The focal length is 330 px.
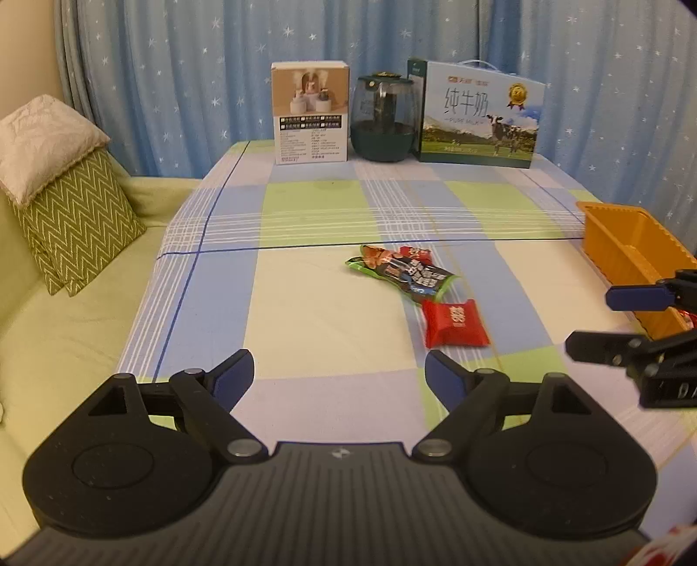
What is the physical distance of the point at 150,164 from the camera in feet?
3.523

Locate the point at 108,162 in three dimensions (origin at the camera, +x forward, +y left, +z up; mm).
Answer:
(878, 812, 399)

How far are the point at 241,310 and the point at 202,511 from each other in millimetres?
272

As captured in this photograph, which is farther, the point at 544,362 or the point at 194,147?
the point at 194,147

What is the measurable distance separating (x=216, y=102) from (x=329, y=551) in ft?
3.530

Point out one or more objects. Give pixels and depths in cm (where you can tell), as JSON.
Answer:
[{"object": "dark green glass kettle", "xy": [384, 120]}, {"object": "orange basket", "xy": [632, 257]}, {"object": "green sofa", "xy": [65, 314], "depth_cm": 69.5}, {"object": "red pillow-shaped packet", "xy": [455, 323], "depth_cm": 26.0}, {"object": "white box", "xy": [310, 114], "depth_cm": 51.9}, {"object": "small red candy", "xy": [415, 254], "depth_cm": 34.8}]

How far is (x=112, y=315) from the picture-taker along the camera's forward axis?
0.703m

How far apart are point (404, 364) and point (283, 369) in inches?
3.89

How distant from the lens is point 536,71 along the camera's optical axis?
60.8 cm

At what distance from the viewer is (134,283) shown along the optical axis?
0.799 meters

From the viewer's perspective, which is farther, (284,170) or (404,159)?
(404,159)

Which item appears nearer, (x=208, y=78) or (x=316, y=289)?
(x=316, y=289)

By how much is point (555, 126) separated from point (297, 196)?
2.484 feet

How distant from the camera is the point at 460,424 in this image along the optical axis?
6.8 cm

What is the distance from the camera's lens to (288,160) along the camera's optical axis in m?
0.568

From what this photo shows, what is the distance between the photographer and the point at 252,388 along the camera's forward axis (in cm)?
24.0

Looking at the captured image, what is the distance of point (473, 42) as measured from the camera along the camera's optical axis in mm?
572

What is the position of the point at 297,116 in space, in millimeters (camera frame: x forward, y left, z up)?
(517, 75, 279)
